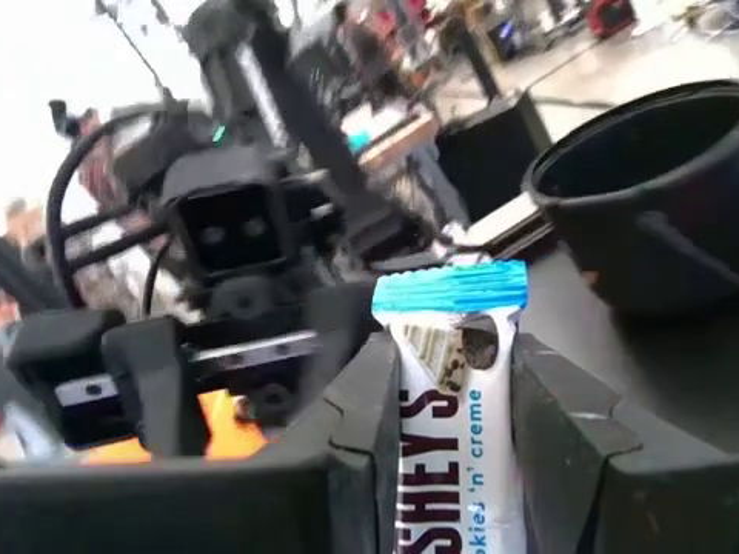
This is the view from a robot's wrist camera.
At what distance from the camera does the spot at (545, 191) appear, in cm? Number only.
44.1
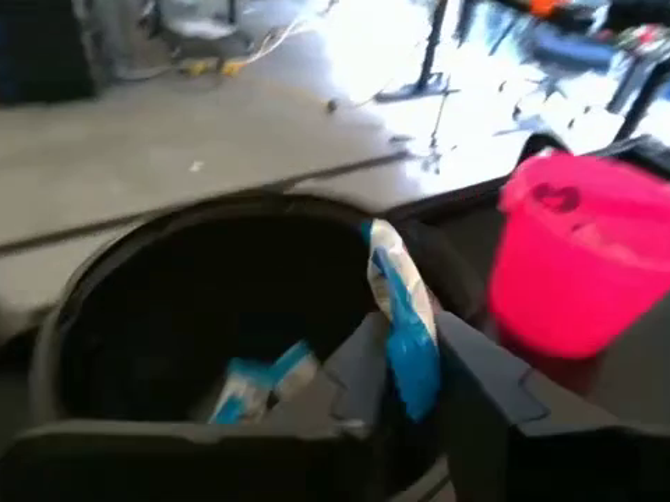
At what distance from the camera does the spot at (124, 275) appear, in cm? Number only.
21.2
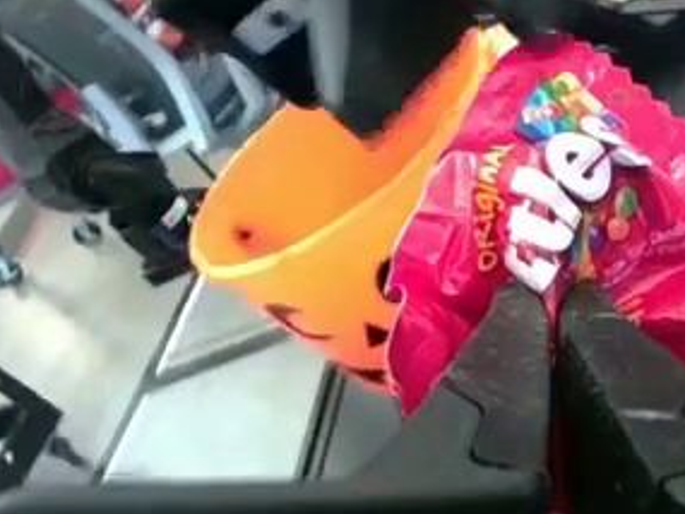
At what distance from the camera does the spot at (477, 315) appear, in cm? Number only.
11.3
